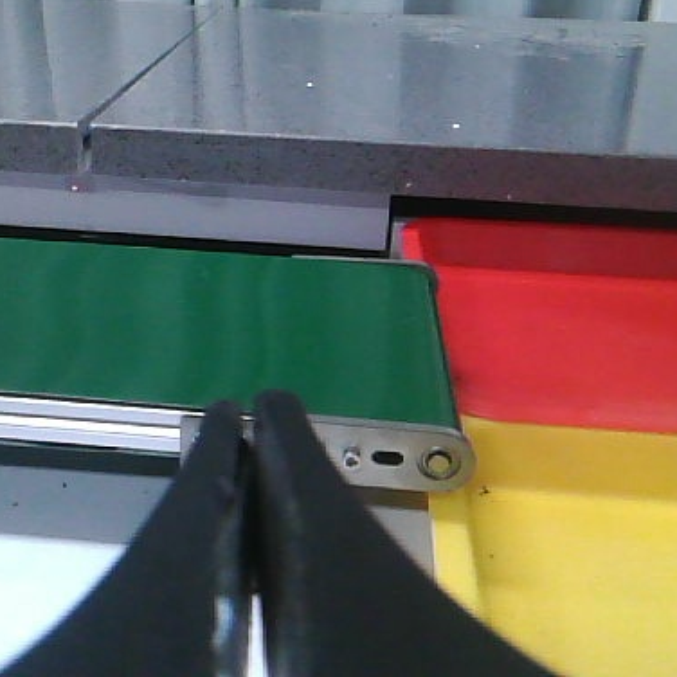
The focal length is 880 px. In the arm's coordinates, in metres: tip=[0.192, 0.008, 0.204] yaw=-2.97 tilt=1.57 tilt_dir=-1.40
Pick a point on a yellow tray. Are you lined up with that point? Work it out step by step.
Yellow tray: pixel (618, 551)
Where the gripper would land, going straight down: below the image
Offset right in the image ≈ 0.148 m
Offset up in the image ≈ 0.206 m
Image right, in the arm's axes = (cos(yaw), sin(yaw)) = (cos(-2.97), sin(-2.97)) = (-0.985, -0.171)
Image up, in the arm's axes = (-sin(yaw), cos(yaw)) = (0.171, -0.985)
Move = offset right × image right + offset up × image up = 0.148 × (-0.985, -0.171) + 0.206 × (0.171, -0.985) = (-0.111, -0.228) m
Target = tip + move = (0.192, 0.008) + (-0.111, -0.228) = (0.081, -0.220) m
Length of the move = √((-0.111)² + (-0.228)²) = 0.254 m
Lined up (within 0.02 m)? 0.254 ≥ 0.02, so no
